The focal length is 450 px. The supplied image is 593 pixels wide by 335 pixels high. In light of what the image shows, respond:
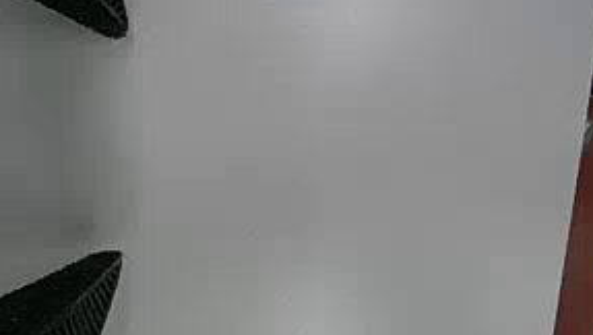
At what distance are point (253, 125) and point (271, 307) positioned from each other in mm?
97

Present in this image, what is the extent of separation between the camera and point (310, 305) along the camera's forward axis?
0.25 meters

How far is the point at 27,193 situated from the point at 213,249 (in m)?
0.08

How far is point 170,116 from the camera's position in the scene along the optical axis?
19.5cm

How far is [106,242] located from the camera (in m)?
0.19

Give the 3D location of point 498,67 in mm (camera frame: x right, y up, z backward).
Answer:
(142, 71, -308)

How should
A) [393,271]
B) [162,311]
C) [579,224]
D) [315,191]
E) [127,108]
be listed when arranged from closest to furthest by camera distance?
[127,108]
[162,311]
[315,191]
[393,271]
[579,224]

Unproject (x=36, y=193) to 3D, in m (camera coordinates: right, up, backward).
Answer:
(-0.100, -0.010, -0.173)

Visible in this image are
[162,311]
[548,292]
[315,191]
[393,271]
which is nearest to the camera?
[162,311]

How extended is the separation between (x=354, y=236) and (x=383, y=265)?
0.03 meters

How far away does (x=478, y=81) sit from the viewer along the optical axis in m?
0.30

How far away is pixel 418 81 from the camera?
0.886 ft

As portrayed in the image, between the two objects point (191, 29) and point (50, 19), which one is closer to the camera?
point (50, 19)

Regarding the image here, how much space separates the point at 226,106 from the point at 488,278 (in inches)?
9.81

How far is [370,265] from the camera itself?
0.27 meters

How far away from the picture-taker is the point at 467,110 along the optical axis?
0.30 metres

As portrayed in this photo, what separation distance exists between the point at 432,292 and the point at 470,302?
4.6cm

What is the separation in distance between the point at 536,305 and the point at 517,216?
9.3 cm

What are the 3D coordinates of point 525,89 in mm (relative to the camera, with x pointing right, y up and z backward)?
(172, 58, -330)

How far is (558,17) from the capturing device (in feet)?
1.11

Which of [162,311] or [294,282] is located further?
[294,282]

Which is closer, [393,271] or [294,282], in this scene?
[294,282]

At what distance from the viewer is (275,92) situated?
0.721ft
